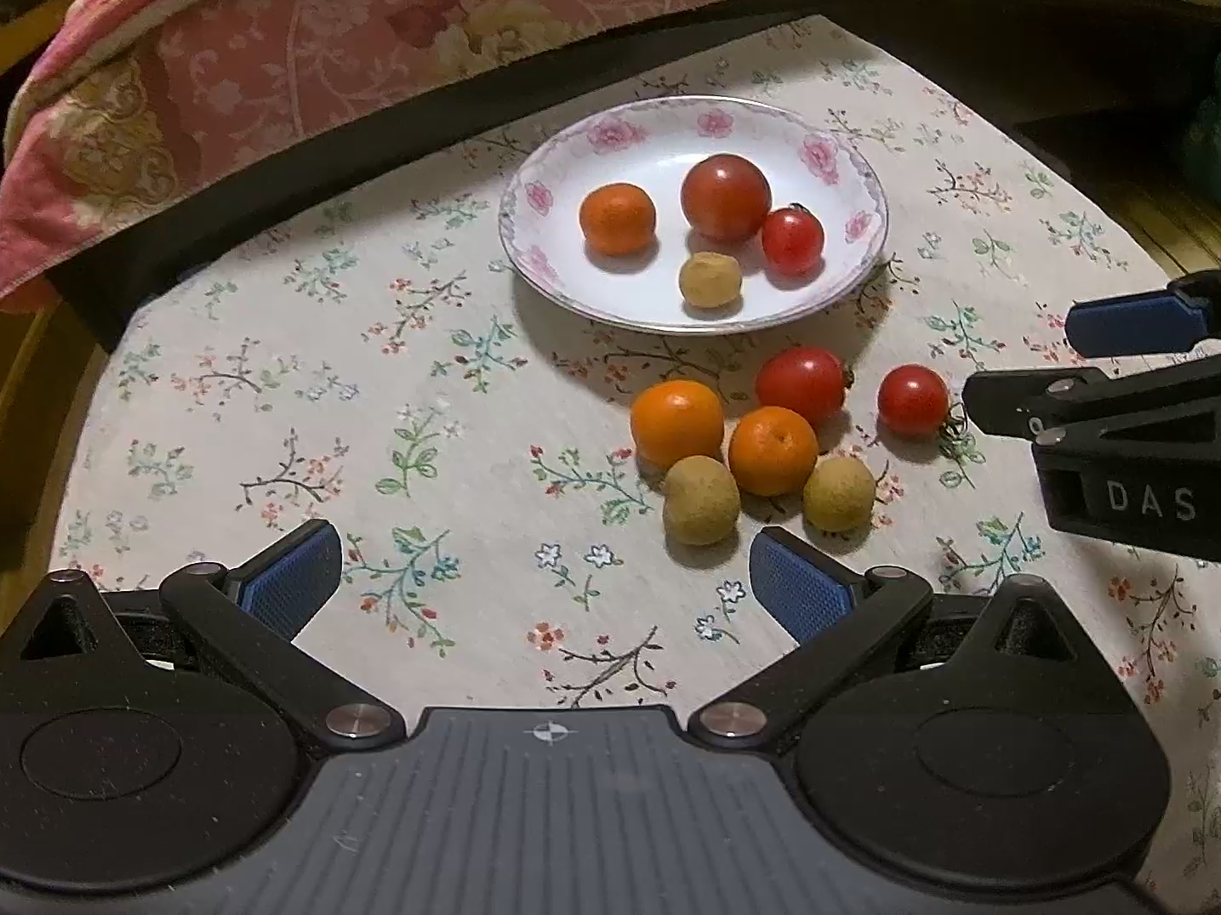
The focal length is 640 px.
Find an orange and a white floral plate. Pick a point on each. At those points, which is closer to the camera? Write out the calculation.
Orange: at (771, 452), depth ~ 21.0 cm
White floral plate: at (647, 144), depth ~ 34.7 cm
Depths: 21.0 < 34.7
Closer: orange
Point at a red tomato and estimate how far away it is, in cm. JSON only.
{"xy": [913, 394], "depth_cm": 21.1}
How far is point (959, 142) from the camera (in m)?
0.325
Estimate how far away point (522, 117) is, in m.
0.399
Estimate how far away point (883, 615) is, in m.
0.077
